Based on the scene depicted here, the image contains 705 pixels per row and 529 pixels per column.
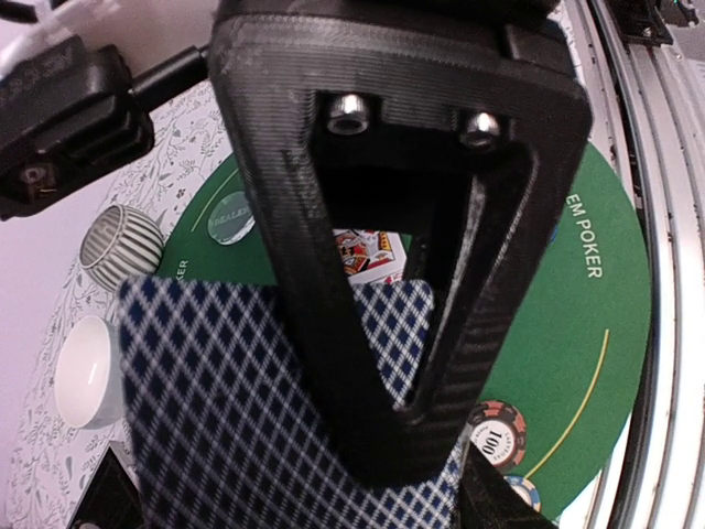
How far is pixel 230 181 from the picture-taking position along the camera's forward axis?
1.373 ft

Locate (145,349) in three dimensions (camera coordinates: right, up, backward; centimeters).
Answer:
(-2.4, -1.1, -3.9)

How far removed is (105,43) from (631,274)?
302mm

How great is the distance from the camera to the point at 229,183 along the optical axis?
1.368 ft

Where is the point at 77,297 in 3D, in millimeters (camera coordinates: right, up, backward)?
(-412, -57, -465)

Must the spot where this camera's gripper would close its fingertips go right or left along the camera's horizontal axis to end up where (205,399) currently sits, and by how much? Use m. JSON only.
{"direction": "left", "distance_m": 0.019}

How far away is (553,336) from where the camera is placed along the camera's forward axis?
0.220 m

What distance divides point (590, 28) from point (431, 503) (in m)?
0.516

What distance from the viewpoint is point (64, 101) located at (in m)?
0.057

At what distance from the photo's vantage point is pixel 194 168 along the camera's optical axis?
471 mm

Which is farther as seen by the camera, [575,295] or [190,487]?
[575,295]

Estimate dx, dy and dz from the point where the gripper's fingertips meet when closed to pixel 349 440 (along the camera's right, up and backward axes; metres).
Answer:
(0.000, 0.022, 0.037)

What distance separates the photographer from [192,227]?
1.344 feet

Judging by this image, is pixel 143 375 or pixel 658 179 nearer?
pixel 143 375

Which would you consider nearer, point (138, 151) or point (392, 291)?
point (392, 291)

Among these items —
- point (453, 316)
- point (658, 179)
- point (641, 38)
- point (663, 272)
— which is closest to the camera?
point (453, 316)

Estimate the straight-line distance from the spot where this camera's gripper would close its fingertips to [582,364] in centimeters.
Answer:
18.8

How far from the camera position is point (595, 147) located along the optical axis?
0.891ft

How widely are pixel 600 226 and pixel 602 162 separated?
62mm

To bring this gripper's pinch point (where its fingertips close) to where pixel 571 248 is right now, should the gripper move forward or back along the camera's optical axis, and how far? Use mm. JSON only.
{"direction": "forward", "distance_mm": 146}

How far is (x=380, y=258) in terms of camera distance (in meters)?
0.294

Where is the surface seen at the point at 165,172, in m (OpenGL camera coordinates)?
(-0.272, 0.128, -0.501)

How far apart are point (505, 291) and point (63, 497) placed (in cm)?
55.5

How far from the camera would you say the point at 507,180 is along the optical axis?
59mm

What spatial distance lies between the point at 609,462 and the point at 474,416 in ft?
0.336

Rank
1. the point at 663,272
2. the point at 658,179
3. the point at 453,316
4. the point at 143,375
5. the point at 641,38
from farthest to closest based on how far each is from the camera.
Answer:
the point at 641,38 → the point at 658,179 → the point at 663,272 → the point at 453,316 → the point at 143,375

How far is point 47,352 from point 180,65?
600 millimetres
